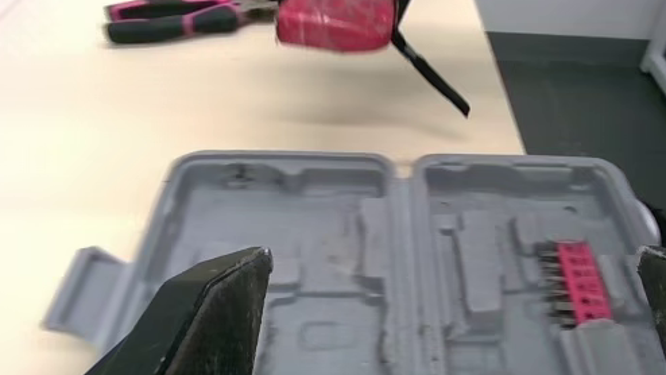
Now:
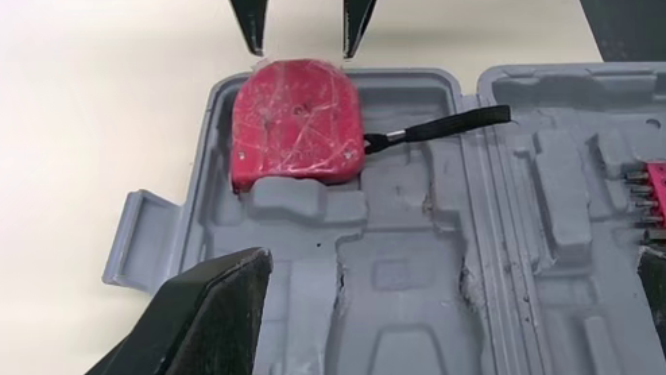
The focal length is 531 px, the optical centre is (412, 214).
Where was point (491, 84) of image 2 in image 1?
[424, 169]
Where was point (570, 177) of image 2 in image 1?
[487, 252]
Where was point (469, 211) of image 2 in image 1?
[392, 278]
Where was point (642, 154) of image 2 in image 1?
[553, 235]
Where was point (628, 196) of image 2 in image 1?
[541, 272]
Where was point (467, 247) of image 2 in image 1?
[387, 311]
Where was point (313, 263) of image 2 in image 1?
hidden
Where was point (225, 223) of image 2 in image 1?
hidden
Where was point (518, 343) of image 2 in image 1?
out of view
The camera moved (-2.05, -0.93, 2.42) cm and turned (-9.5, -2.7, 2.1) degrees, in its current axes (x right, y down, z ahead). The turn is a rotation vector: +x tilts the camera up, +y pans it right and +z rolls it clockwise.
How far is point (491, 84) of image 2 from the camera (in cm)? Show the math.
In image 1: (424, 169)
Lens distortion: small
Without the rotation = (424, 169) rotated by (9.5, 2.7, -2.1) degrees = (446, 77)
Disparity in x = 446 - 491 = -45 px
Pixels from centre = 446 - 412 = 34 px
Depth = (focal length * move right - pixels from centre * move ahead) / disparity = (531 * (-2.05) - 34 * 2.42) / (-45) = (-1088.55 - 82.28) / (-45) = -1170.83 / (-45) = 26.0 cm
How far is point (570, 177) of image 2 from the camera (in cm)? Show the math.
In image 1: (487, 252)
Lens distortion: small
Without the rotation = (487, 252) rotated by (9.5, 2.7, -2.1) degrees = (513, 160)
Disparity in x = 513 - 570 = -57 px
Pixels from centre = 513 - 412 = 101 px
Depth = (focal length * move right - pixels from centre * move ahead) / disparity = (531 * (-2.05) - 101 * 2.42) / (-57) = (-1088.55 - 244.42) / (-57) = -1332.97 / (-57) = 23.4 cm
